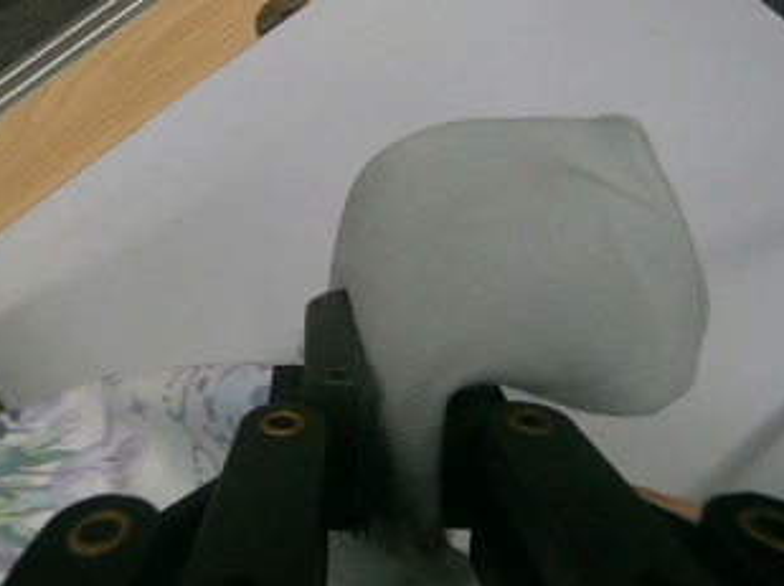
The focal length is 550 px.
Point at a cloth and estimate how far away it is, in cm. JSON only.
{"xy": [518, 272], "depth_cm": 8.8}
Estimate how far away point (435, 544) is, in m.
0.084
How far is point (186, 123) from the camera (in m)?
0.390
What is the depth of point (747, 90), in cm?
36.1
